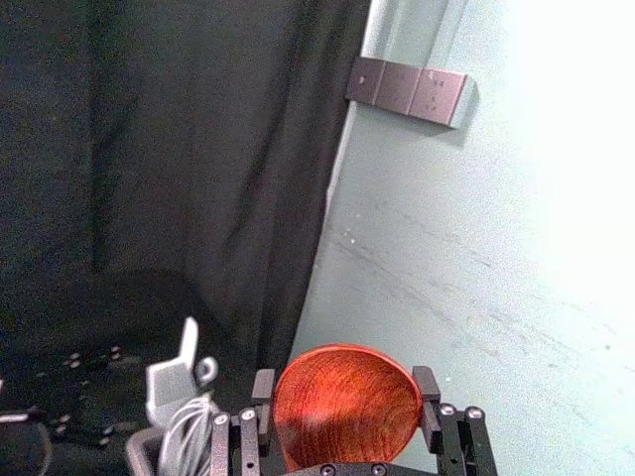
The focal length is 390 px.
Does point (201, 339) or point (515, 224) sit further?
point (201, 339)

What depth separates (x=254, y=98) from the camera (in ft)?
2.608

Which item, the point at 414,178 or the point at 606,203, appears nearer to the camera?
the point at 606,203

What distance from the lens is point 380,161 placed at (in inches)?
32.86

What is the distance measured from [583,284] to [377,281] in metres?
0.386

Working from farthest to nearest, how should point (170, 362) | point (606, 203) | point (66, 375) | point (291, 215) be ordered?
point (291, 215), point (606, 203), point (66, 375), point (170, 362)

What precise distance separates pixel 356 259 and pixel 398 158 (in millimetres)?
245

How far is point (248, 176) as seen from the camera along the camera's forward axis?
0.867 m

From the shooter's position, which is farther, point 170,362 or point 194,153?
point 194,153

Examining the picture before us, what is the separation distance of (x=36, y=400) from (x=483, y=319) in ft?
2.130

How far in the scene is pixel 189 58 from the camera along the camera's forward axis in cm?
71.4

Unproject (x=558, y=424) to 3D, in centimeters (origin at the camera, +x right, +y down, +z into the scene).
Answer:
(37.8, 29.2, 60.7)

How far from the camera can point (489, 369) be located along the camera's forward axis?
2.236 ft

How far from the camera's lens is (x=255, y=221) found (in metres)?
0.926

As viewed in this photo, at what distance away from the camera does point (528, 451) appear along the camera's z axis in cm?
64.1

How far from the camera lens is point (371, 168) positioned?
33.61 inches

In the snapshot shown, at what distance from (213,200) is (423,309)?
19.76 inches

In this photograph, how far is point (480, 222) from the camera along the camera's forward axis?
0.682 meters

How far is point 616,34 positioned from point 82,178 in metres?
0.873

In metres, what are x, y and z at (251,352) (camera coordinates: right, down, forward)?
(-0.177, 0.307, 1.055)

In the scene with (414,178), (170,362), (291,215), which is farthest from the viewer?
(291,215)

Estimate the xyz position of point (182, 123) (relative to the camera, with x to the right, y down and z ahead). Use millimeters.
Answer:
(-263, -226, 761)

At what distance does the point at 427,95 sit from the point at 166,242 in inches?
24.48
